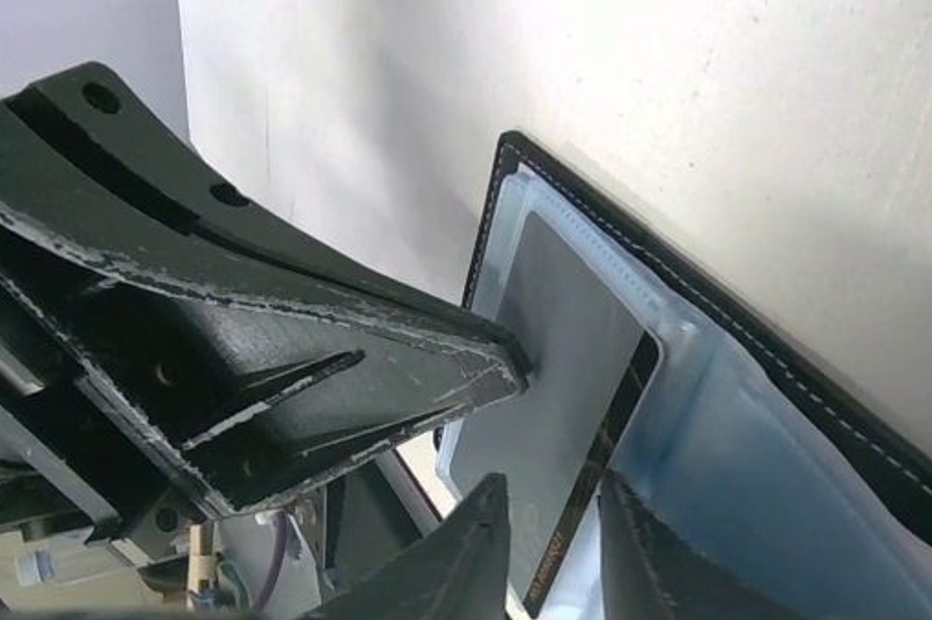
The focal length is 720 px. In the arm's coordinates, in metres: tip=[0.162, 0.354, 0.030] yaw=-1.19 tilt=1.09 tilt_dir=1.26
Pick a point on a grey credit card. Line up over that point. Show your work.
Grey credit card: at (553, 437)
Where the gripper would land: (587, 478)
Offset right in the image ≈ -0.014 m
Offset up in the image ≈ 0.006 m
Image right, in the arm's axes = (cos(yaw), sin(yaw)) = (cos(-1.19), sin(-1.19)) = (0.372, -0.928)
Image up, in the arm's axes = (-sin(yaw), cos(yaw)) = (0.928, 0.372)
Move = offset right · image right + offset up · image up = -0.014 · (0.372, -0.928) + 0.006 · (0.928, 0.372) = (0.000, 0.015) m
New position = tip + move = (0.162, 0.354) + (0.000, 0.015) = (0.162, 0.369) m
Distance to move = √(0.000² + 0.015²) = 0.015 m
Lined up before moving (within 0.02 m)? 0.015 < 0.02, so yes
